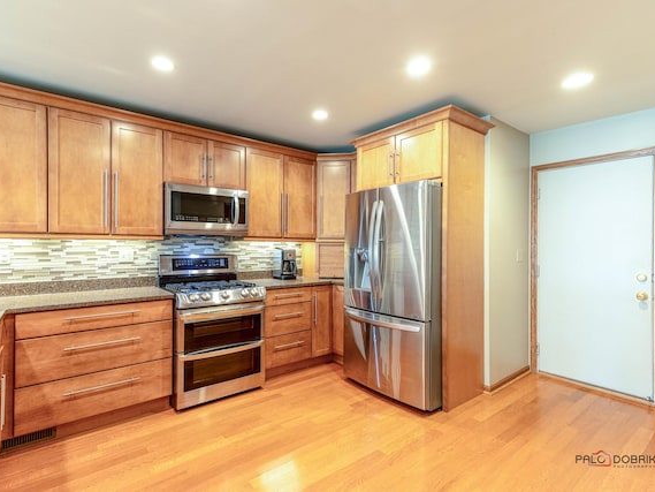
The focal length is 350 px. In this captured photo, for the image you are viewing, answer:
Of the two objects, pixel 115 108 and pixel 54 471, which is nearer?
pixel 54 471

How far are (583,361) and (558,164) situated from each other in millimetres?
1807

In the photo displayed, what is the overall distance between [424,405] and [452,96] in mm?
2280

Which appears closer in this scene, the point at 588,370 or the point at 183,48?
the point at 183,48

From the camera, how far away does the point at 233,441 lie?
2.22 metres

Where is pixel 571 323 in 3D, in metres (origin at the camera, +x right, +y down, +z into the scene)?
(2.24, 0.71, 3.27)

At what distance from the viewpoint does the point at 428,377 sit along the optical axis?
2599mm

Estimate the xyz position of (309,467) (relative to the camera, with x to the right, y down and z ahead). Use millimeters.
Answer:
(-107, 1260, 1982)

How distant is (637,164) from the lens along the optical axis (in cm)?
291

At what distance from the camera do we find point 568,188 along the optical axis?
3.27 metres

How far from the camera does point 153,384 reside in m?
2.51

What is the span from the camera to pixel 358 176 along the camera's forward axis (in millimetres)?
3301

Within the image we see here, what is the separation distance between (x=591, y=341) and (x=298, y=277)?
283 centimetres

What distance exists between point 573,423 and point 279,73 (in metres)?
3.18

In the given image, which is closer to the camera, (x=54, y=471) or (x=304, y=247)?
(x=54, y=471)

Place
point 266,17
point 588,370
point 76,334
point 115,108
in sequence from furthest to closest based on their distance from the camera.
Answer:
point 588,370 > point 115,108 > point 76,334 > point 266,17

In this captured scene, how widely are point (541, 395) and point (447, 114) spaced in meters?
2.44

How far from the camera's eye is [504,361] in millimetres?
3181

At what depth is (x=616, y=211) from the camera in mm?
3020

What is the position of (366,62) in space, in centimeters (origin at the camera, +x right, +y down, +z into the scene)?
(24, -112, 213)

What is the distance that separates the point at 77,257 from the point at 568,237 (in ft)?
13.9

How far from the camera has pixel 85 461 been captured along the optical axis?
6.49ft

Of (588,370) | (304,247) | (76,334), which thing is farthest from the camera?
(304,247)
